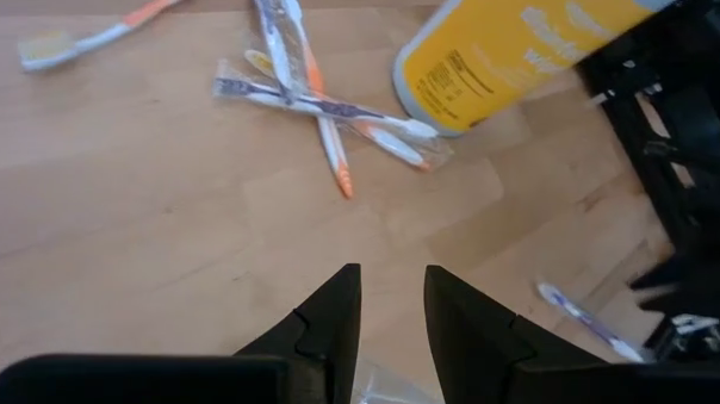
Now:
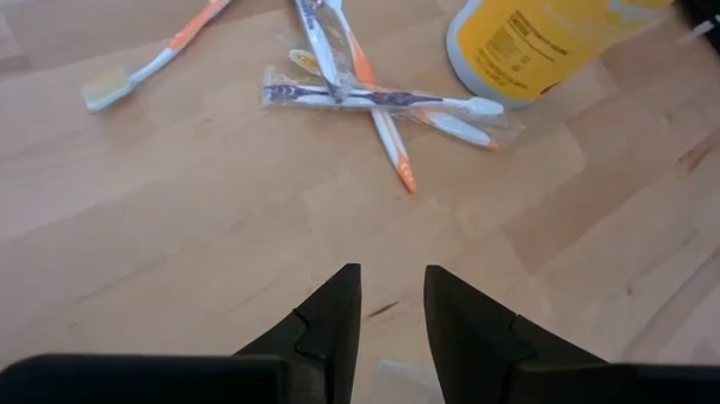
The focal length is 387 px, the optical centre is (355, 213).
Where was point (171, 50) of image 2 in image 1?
[124, 26]
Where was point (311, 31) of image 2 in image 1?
[270, 36]
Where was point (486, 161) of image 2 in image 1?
[418, 179]
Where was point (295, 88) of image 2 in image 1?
[247, 85]
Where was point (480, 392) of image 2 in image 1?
on the gripper
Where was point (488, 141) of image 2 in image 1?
[420, 161]
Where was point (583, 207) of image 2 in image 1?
[498, 232]
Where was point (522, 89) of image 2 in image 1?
[454, 120]
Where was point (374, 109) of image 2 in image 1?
[321, 116]
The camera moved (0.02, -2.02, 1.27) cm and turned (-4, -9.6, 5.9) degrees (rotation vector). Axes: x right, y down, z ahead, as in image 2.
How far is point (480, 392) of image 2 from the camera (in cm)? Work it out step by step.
In image 1: it moves with the camera, so can't triangulate
Estimated depth ≈ 6.8 cm
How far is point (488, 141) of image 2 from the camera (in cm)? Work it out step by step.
In image 1: (420, 161)
Lens distortion: small
Corrected for the turn = (420, 161) rotated by (4, 9.6, -5.9) degrees = (483, 120)
Parallax in y = 120 - 141 = -21 px
Pixels from centre = 120 - 213 = -93 px
Depth = (focal length * move down - pixels from centre * move ahead) / parallax = (387 * (-2.02) - (-93) * 1.27) / (-21) = (-781.74 - (-118.11)) / (-21) = -663.63 / (-21) = 31.6 cm
